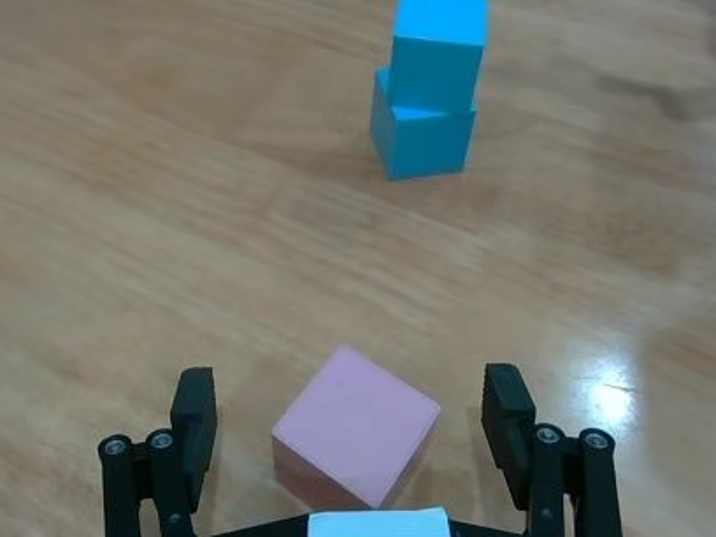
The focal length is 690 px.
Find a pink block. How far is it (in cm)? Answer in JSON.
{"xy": [355, 430], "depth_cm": 16.3}
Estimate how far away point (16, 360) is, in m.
0.21
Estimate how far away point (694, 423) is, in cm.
19.6
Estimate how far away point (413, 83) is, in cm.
23.5
